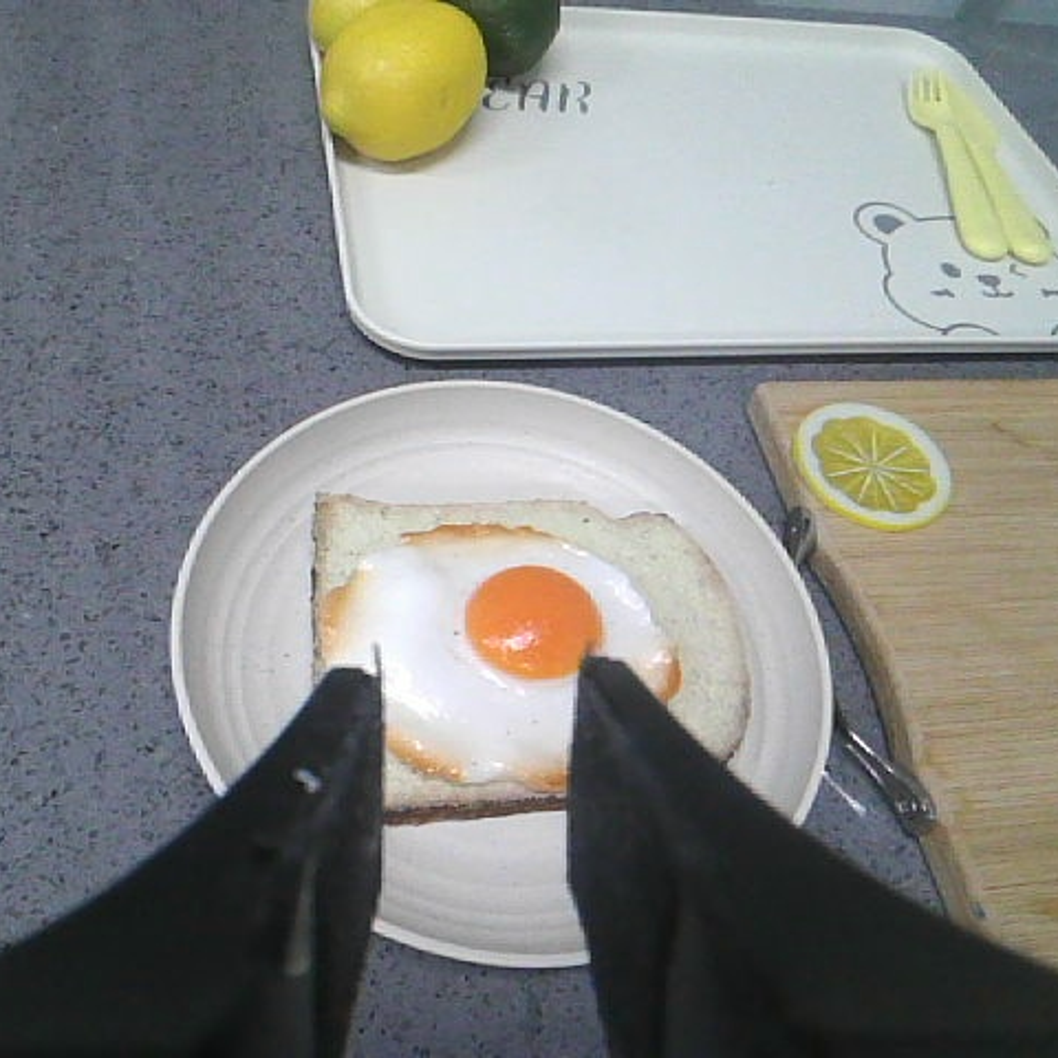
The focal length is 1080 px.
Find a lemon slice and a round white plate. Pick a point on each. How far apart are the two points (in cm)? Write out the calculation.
Lemon slice: at (876, 468), depth ≈ 39.9 cm
Round white plate: at (474, 891), depth ≈ 29.7 cm
Offset across the image ≈ 18.8 cm
Depth offset = 39.9 - 29.7 = 10.2 cm
Straight-line distance = sqrt(offset across the image^2 + depth offset^2) = sqrt(18.8^2 + 10.2^2) = 21.4 cm
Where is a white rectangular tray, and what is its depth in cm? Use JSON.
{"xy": [699, 186], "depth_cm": 53.1}
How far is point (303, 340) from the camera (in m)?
0.42
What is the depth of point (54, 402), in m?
0.39
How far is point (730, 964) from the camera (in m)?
0.07
